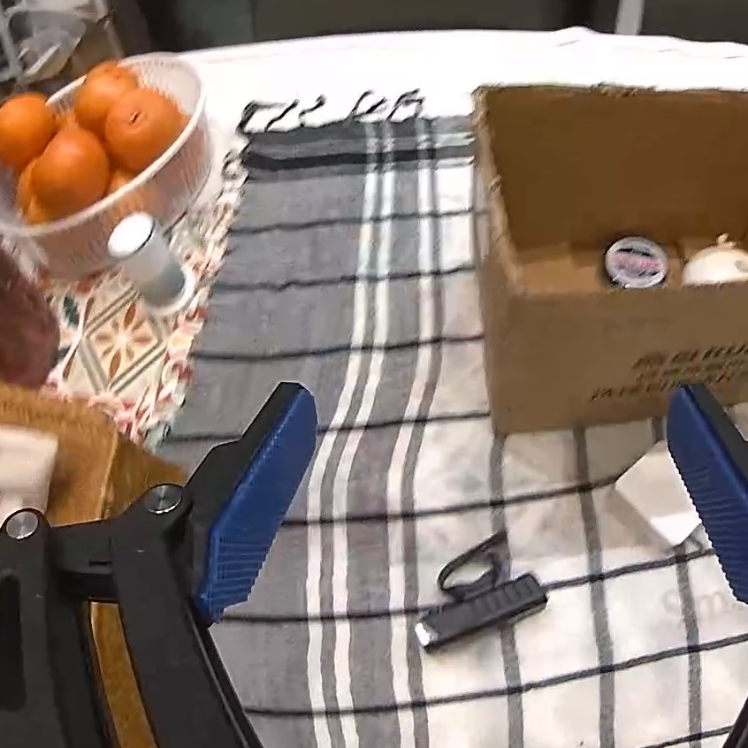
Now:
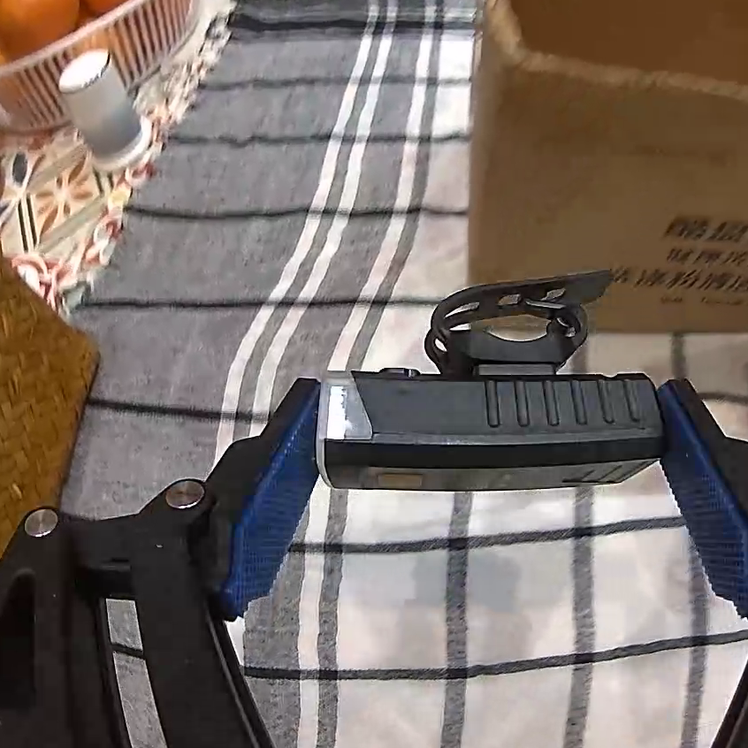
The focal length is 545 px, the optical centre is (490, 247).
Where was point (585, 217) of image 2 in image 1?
[576, 366]
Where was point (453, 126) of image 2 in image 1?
[459, 259]
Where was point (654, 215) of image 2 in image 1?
[626, 357]
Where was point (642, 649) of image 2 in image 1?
[651, 658]
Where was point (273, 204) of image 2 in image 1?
[319, 344]
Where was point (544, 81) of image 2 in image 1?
[536, 306]
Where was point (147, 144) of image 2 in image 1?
[193, 290]
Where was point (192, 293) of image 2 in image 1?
hidden
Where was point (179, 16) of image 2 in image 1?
[197, 163]
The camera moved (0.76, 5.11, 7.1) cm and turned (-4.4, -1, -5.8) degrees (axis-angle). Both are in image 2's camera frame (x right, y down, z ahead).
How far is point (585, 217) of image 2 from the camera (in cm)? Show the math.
In image 1: (576, 366)
Lens distortion: small
With the camera's turn undone = (576, 366) rotated by (4.4, 1, 5.8) degrees = (574, 332)
Parallax in y = 332 − 217 = 115 px
Pixels from centre = 332 − 247 = 85 px
Depth = (focal length × move down − pixels from centre × move ahead) ÷ parallax = (545 × 5.11 − 85 × 7.1) ÷ 115 = (2784.95 − 603.5) ÷ 115 = 2181.45 ÷ 115 = 19.0 cm
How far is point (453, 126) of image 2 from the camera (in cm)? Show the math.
In image 1: (459, 259)
Lens distortion: small
With the camera's turn undone = (459, 259) rotated by (4.4, 1, 5.8) degrees = (470, 214)
Parallax in y = 214 − 126 = 88 px
Pixels from centre = 214 − 247 = -33 px
Depth = (focal length × move down − pixels from centre × move ahead) ÷ parallax = (545 × 5.11 − (-33) × 7.1) ÷ 88 = (2784.95 − (-234.3)) ÷ 88 = 3019.25 ÷ 88 = 34.3 cm
